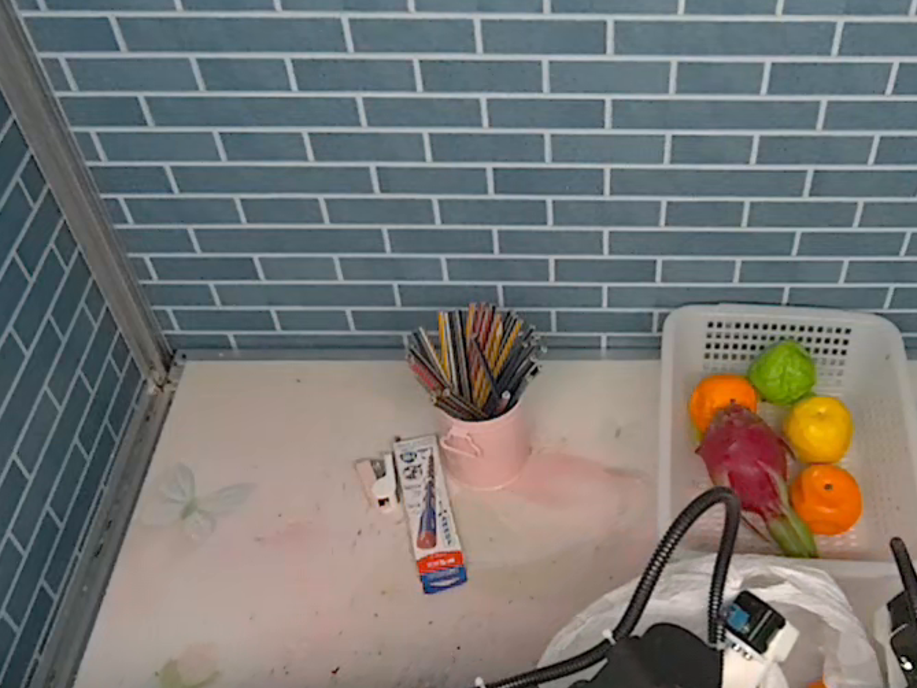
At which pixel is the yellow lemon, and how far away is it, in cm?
(818, 425), 108.0 cm
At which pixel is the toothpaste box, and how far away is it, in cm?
(428, 502), 107.9 cm
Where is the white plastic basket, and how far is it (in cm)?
(861, 358), 116.1 cm
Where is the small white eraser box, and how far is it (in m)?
(378, 485), 1.082 m
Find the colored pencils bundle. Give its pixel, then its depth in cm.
(473, 361), 105.5 cm
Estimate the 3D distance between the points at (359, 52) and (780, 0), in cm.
40.1
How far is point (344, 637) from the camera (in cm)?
100.4
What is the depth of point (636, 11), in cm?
93.2
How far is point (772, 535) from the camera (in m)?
1.040
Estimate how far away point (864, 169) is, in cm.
107.5
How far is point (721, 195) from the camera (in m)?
1.099
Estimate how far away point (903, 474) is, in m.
1.017
